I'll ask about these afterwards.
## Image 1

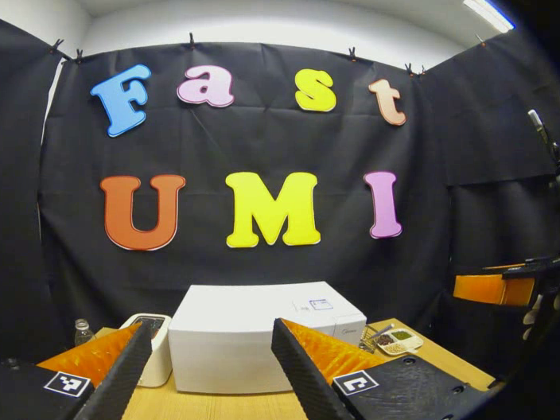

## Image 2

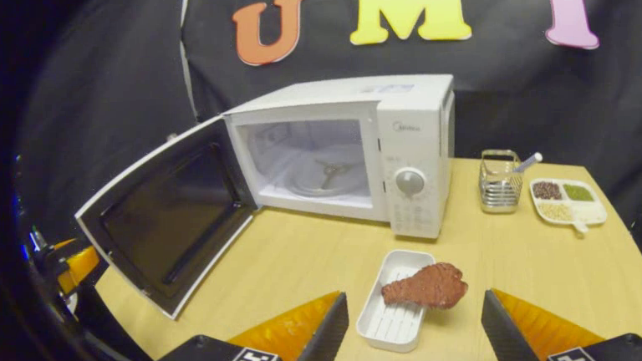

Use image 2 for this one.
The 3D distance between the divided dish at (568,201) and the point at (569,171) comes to 198 mm.
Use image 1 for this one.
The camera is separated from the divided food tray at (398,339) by 643 mm.
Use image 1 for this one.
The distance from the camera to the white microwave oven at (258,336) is 404 mm.
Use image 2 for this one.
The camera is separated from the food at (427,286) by 251 mm.
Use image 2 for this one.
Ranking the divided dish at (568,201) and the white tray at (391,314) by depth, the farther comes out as the divided dish.
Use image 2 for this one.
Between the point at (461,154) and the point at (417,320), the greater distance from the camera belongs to the point at (461,154).
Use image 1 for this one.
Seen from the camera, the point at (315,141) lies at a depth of 929 mm.
